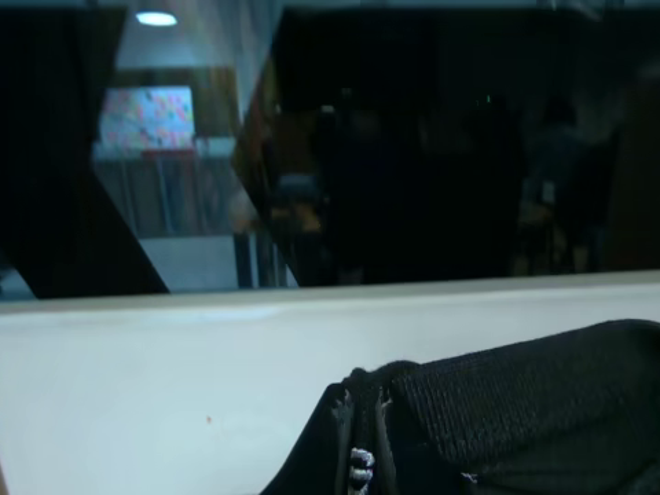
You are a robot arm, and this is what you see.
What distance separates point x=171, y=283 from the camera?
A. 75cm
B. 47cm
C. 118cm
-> A. 75cm
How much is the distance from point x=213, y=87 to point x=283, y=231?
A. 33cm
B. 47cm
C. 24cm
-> C. 24cm
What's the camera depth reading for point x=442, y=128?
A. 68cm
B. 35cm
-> A. 68cm
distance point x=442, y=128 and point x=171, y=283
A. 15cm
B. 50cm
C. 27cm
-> B. 50cm
